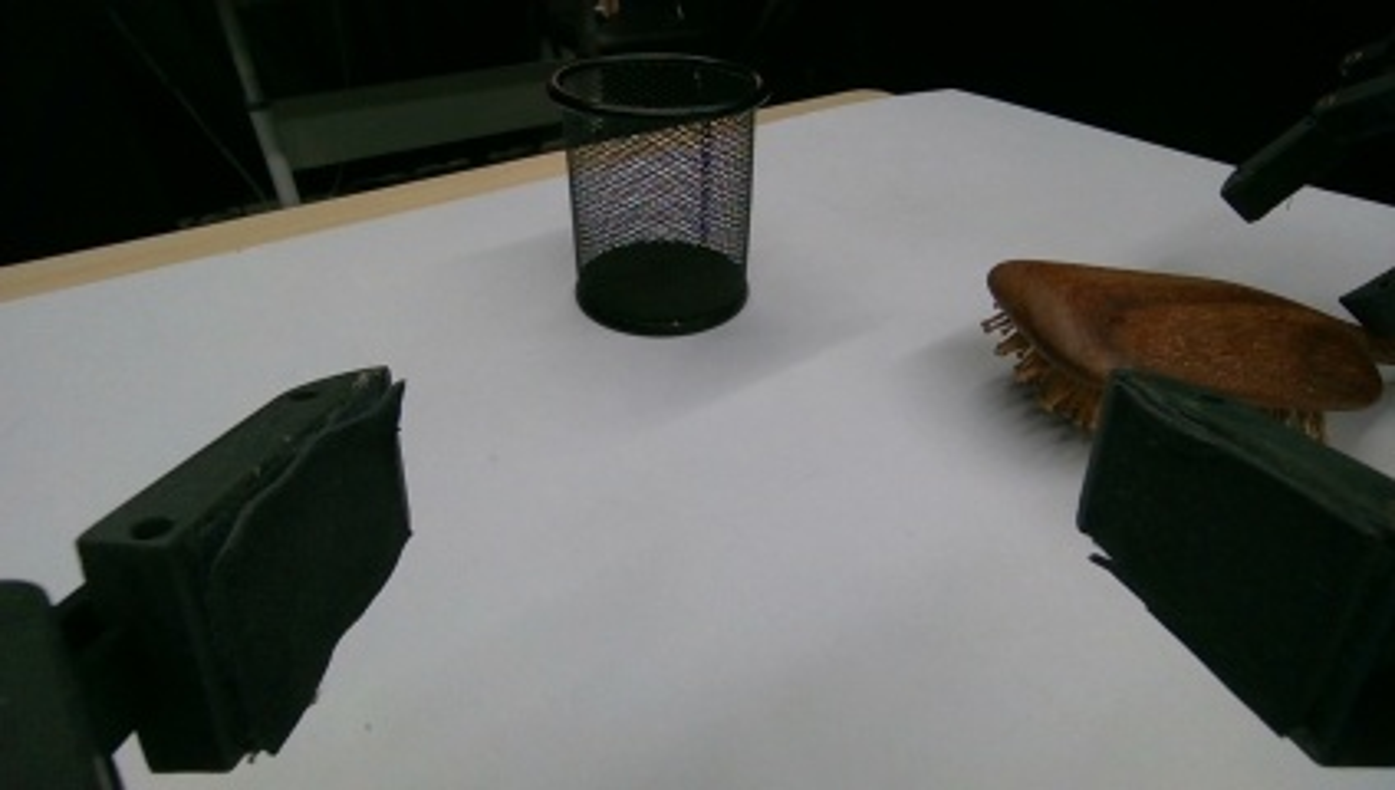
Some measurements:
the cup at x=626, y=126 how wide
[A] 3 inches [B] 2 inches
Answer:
[A]
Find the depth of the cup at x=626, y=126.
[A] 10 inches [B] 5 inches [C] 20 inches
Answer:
[A]
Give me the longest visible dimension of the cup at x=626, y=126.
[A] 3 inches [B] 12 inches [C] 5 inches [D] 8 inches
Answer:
[C]
